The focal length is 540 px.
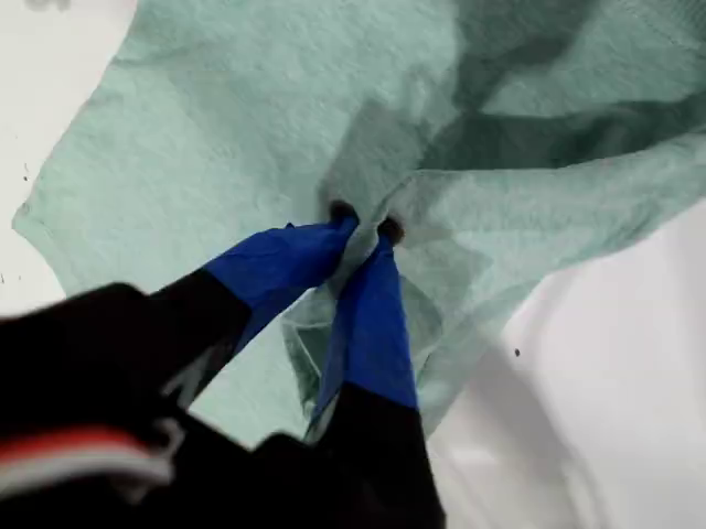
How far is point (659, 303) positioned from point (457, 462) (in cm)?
10.6

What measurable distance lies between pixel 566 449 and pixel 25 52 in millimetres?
332

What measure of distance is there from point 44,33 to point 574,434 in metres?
0.318

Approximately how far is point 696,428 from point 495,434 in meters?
0.069

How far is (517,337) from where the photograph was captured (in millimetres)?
202

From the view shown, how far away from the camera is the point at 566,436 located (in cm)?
20.5

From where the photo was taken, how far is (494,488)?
8.95 inches

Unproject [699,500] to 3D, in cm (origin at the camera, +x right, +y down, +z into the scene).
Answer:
(12.1, 8.2, 18.8)

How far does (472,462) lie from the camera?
0.750 ft

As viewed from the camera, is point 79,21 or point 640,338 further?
point 79,21

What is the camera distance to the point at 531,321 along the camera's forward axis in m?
0.198

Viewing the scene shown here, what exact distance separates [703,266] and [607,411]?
6.1cm

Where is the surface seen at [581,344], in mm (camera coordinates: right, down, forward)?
(82, 28, 193)

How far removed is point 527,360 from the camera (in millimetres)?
203

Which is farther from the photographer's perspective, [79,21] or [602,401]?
[79,21]

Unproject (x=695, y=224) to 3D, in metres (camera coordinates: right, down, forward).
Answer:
(0.106, -0.012, 0.167)

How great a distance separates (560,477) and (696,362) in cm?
6.9

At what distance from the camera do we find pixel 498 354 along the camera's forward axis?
0.207m

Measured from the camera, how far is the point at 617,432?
0.195 meters

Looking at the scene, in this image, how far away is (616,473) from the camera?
20.0 cm

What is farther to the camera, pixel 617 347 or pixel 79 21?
pixel 79 21
